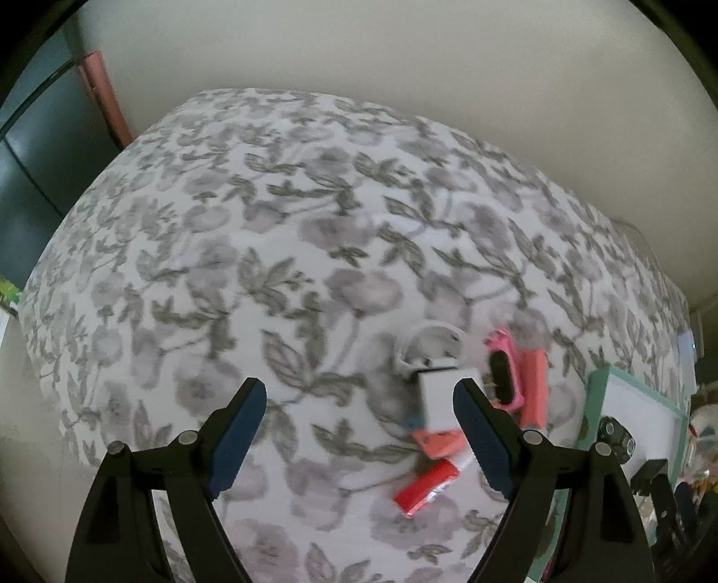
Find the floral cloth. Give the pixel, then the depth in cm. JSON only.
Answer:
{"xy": [278, 251], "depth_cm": 25.9}

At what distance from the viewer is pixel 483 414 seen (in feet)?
0.269

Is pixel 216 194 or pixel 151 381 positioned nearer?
pixel 151 381

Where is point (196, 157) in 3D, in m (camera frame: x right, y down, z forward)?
(-0.252, -0.235, 0.330)

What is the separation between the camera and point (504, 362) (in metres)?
0.181

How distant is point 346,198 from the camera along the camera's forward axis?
0.943 feet

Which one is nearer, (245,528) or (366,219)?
(245,528)

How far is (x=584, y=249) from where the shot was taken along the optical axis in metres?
0.274

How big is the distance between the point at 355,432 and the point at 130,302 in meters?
0.277

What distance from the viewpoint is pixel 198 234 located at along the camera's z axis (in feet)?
0.880

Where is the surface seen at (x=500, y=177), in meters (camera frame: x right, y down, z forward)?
(0.198, -0.180, 0.315)

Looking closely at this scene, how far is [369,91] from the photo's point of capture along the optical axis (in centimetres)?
38.3

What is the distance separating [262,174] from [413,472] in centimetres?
36.0

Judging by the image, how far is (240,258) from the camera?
255 mm

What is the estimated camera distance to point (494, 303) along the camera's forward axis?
0.790 feet

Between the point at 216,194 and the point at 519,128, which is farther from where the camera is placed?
the point at 519,128

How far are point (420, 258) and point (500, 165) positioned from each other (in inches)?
9.05

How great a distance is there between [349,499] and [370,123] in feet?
1.529
